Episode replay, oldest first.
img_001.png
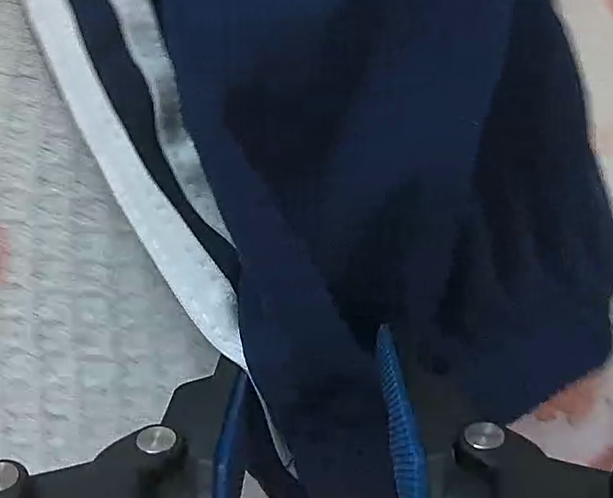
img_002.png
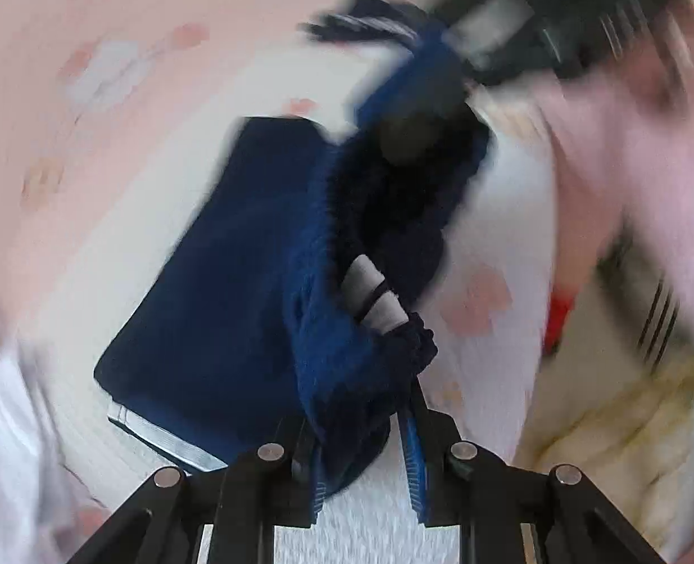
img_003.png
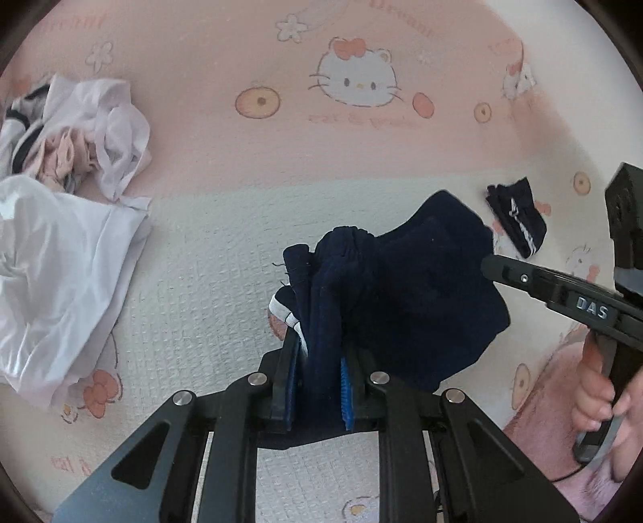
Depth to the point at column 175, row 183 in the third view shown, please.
25.8 centimetres
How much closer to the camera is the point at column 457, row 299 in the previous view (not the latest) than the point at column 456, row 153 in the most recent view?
21.3 centimetres
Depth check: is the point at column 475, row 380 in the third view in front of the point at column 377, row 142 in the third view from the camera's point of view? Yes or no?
yes
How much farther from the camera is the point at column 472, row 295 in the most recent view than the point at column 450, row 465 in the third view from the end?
8.5 centimetres
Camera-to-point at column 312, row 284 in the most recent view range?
12.5 centimetres
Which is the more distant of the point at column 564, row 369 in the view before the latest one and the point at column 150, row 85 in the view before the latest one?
the point at column 564, row 369 in the view before the latest one
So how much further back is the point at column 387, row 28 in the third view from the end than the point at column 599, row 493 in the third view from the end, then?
8.4 centimetres
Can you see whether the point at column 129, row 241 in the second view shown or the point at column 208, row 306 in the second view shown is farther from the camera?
the point at column 129, row 241 in the second view shown
